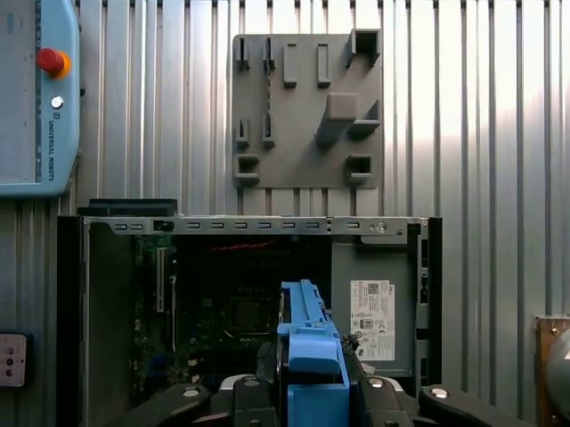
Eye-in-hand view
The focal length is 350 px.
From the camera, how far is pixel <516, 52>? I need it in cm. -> approximately 50.1 cm
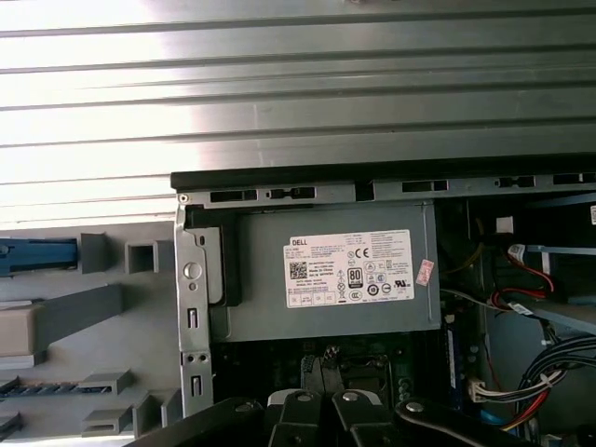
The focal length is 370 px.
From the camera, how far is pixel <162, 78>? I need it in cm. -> approximately 38.1 cm
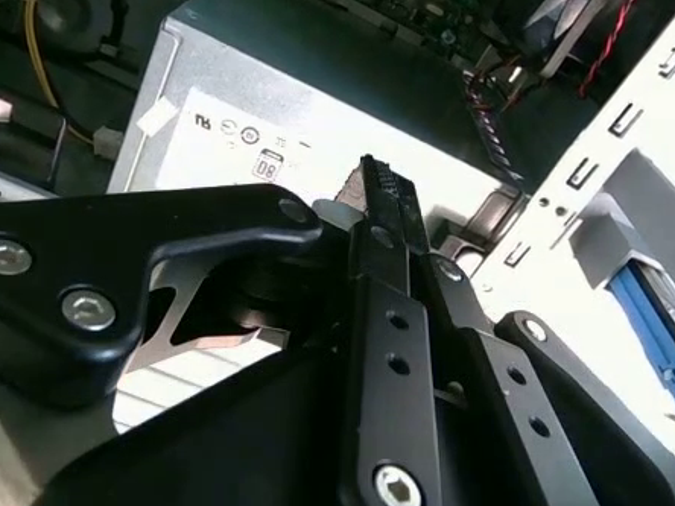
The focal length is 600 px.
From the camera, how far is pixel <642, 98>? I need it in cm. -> approximately 18.6 cm
